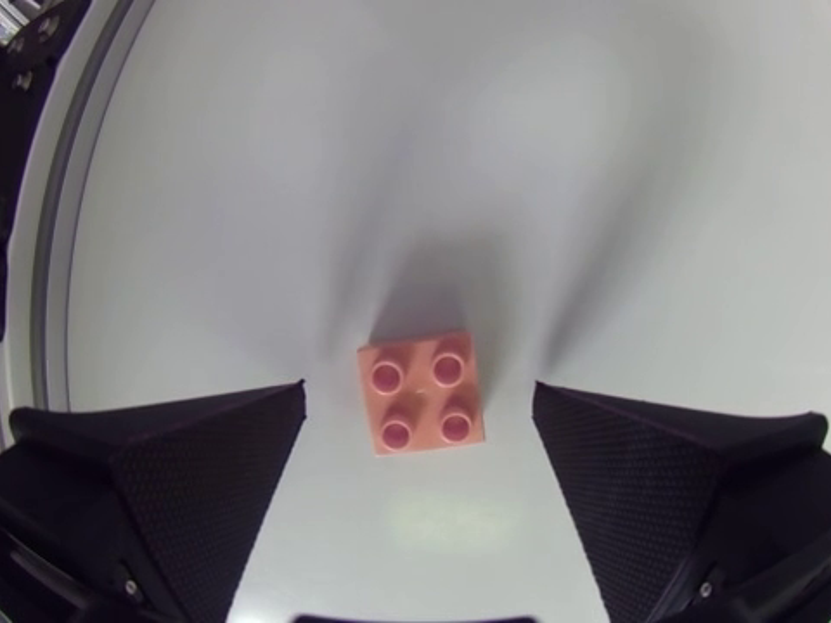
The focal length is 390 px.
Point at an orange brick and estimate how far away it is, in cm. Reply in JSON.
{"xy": [418, 372], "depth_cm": 10.4}
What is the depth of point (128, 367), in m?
0.12
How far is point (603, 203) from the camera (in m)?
0.12
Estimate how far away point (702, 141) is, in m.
0.12
